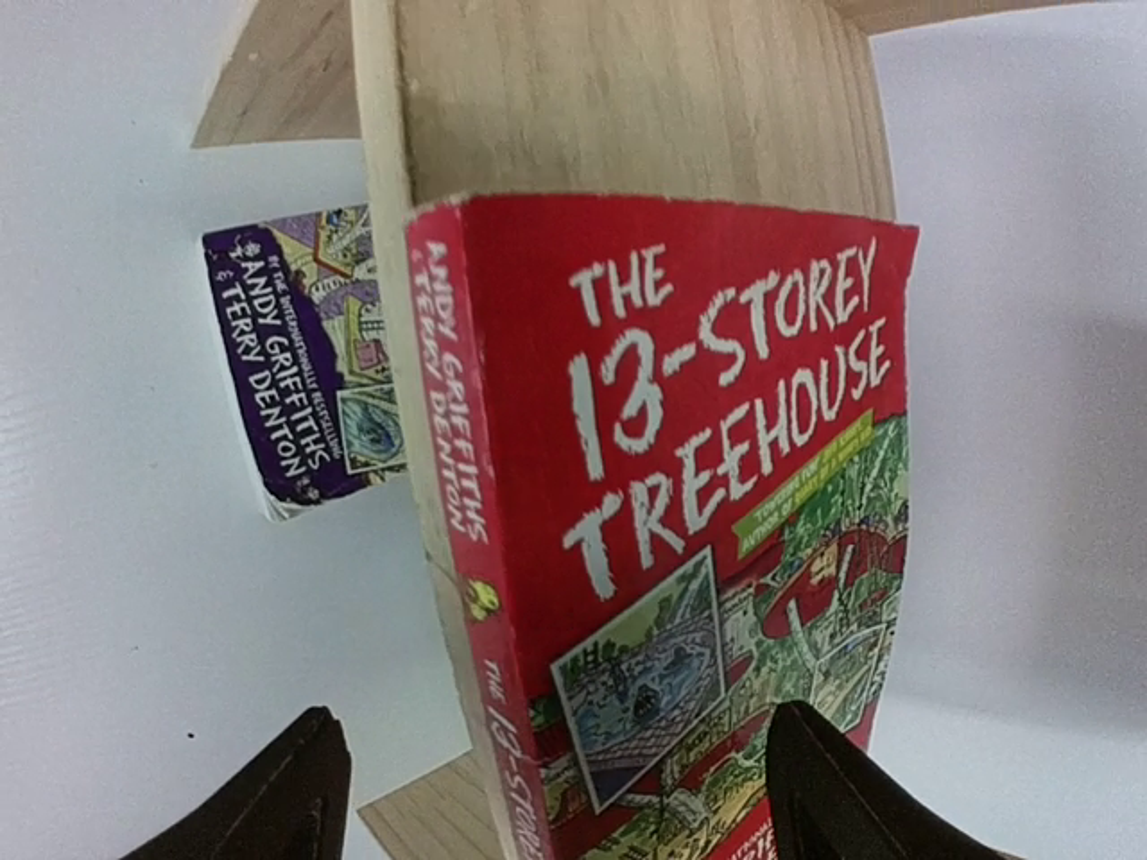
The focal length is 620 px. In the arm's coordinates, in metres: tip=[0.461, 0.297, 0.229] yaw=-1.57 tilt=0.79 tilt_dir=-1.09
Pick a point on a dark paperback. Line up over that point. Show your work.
Dark paperback: pixel (293, 278)
Going straight down, the gripper lands at: (557, 745)
Gap right in the picture ≈ 0.029 m (as if seen from straight overhead; perspective puts the point's pixel left of the landing spot)
Gap up in the picture ≈ 0.101 m
Picture right, in the arm's axes = (cos(yaw), sin(yaw)) = (cos(-1.57), sin(-1.57)) = (0.001, -1.000)
Picture up, in the arm's axes = (-sin(yaw), cos(yaw)) = (1.000, 0.001)
Move = gap right × picture right + gap up × picture up = 0.029 × (0.001, -1.000) + 0.101 × (1.000, 0.001) = (0.101, -0.029) m
Target = tip + move = (0.461, 0.297) + (0.101, -0.029) = (0.562, 0.268) m
Length of the move = √(0.101² + (-0.029)²) = 0.105 m
Already lined up (within 0.02 m)? 0.105 ≥ 0.02, so no
